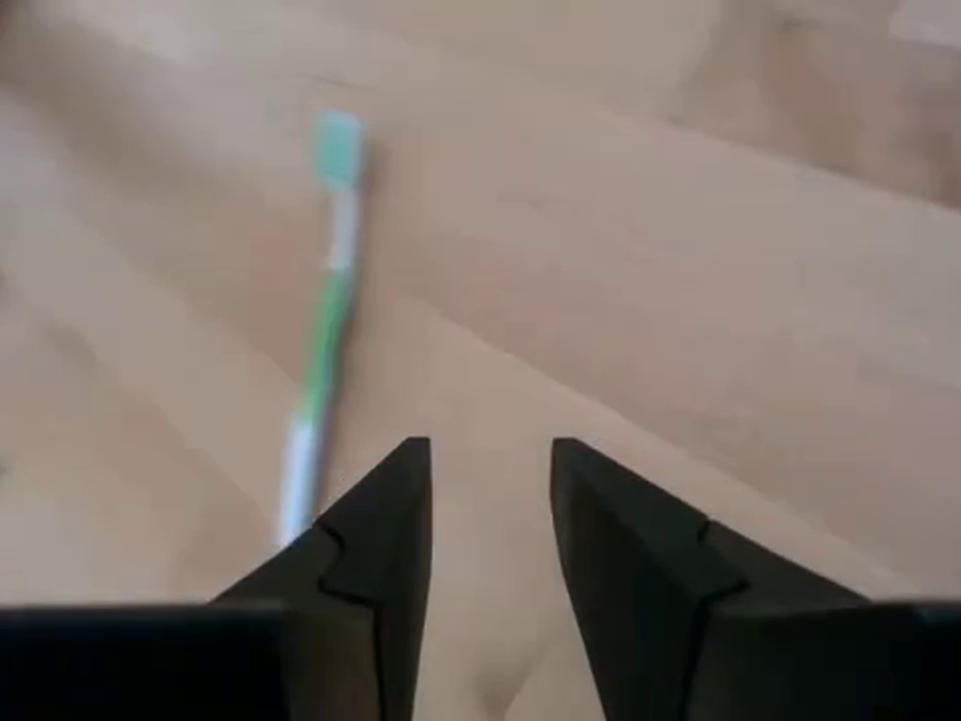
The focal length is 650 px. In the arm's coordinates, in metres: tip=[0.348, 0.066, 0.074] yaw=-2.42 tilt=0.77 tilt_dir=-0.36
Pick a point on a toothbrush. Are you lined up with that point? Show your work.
Toothbrush: pixel (341, 131)
Where the gripper would land if it went straight down: (603, 503)
Gap right in the image: about -0.093 m
Gap up in the image: about 0.151 m
Image right, in the arm's axes = (cos(yaw), sin(yaw)) = (cos(-2.42), sin(-2.42)) = (-0.751, -0.661)
Image up, in the arm's axes = (-sin(yaw), cos(yaw)) = (0.661, -0.751)
Move = gap right * image right + gap up * image up = -0.093 * (-0.751, -0.661) + 0.151 * (0.661, -0.751) = (0.170, -0.052) m
New position = tip + move = (0.348, 0.066) + (0.170, -0.052) = (0.518, 0.014) m
Length of the move = sqrt(0.170^2 + (-0.052)^2) = 0.178 m
Lined up (within 0.02 m)? 0.178 >= 0.02, so no
